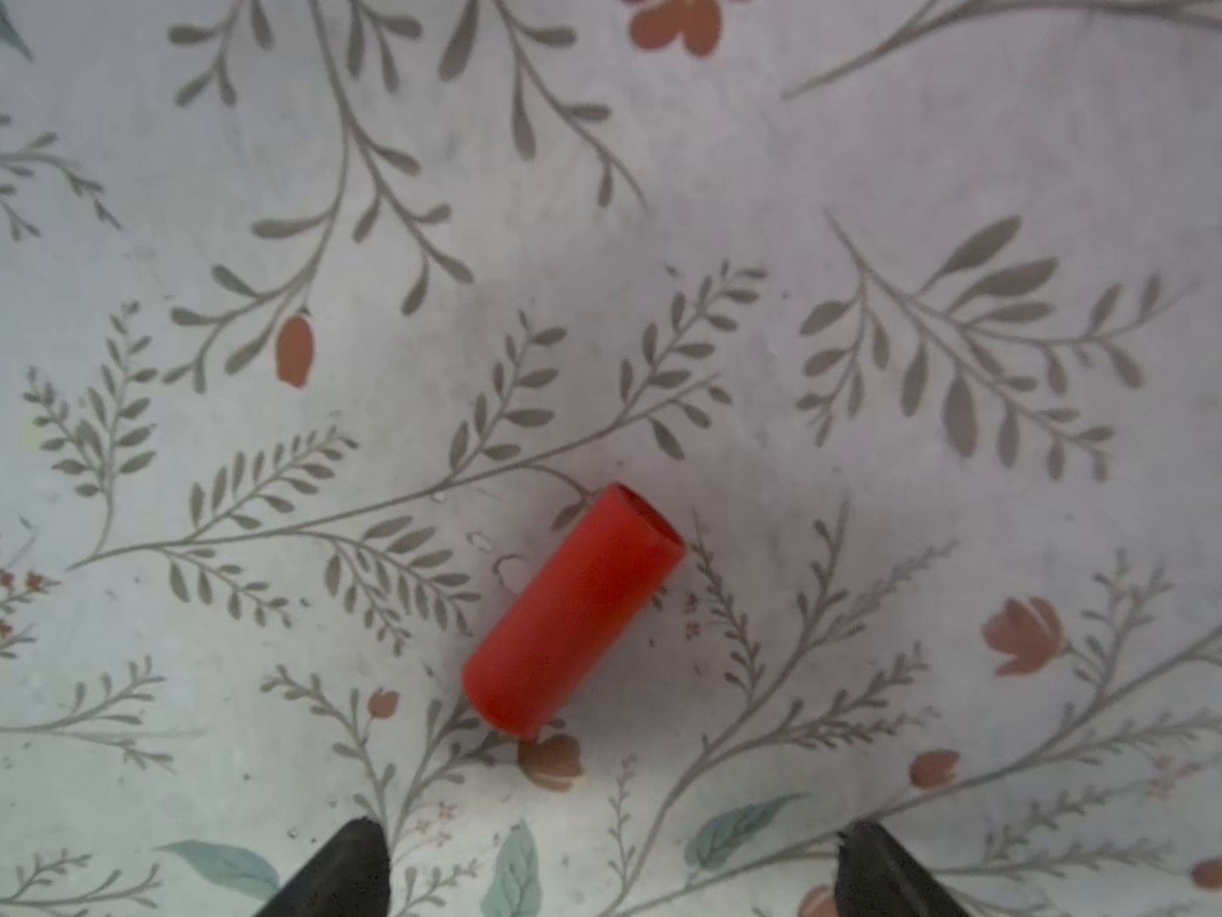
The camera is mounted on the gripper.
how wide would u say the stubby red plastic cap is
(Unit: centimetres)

1.6 cm

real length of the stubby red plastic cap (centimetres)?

4.4 cm

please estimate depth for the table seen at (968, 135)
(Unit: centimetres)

8.3 cm

